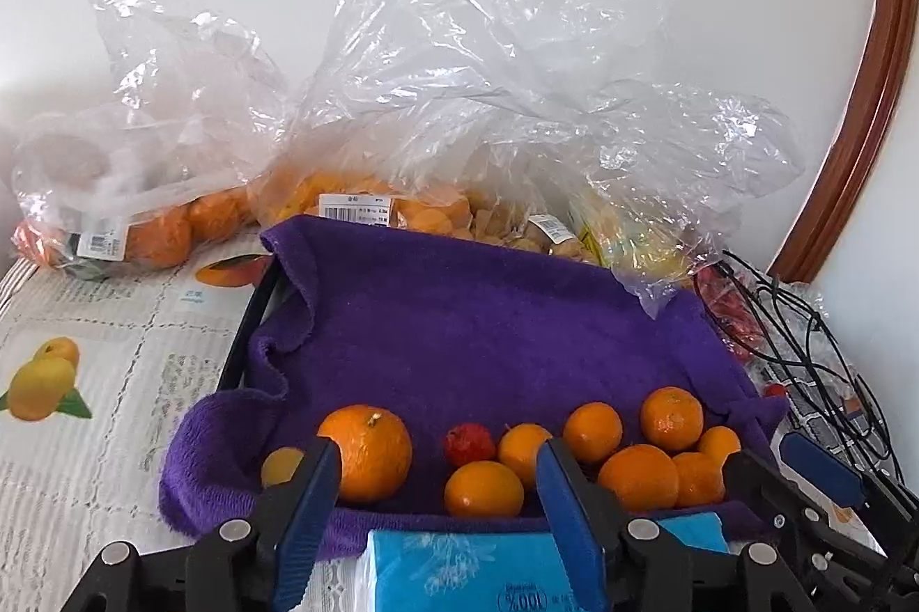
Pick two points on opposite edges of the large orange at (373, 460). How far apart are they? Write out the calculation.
Real size ≈ 4.1 cm
Endpoints: (353, 406), (387, 497)
Apparent size = sqrt((387 - 353)^2 + (497 - 406)^2) = 97 px
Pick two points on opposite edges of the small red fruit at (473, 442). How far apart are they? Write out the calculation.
Real size ≈ 2.4 cm
Endpoints: (443, 449), (492, 438)
Apparent size = sqrt((492 - 443)^2 + (449 - 438)^2) = 50 px
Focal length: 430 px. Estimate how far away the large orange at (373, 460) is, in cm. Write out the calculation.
Distance = focal length * real size / apparent size = 430 * 4.1 / 97 = 18.2 cm
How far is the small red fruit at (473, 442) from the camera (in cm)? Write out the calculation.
Distance = focal length * real size / apparent size = 430 * 2.4 / 50 = 20.6 cm
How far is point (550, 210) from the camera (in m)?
0.333
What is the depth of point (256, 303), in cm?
22.0
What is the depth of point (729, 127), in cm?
16.3
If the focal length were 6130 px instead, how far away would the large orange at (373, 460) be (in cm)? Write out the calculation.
Distance = focal length * real size / apparent size = 6130 * 4.1 / 97 = 259.1 cm
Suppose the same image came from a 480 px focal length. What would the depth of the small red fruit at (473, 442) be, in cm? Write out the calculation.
Distance = focal length * real size / apparent size = 480 * 2.4 / 50 = 23.0 cm
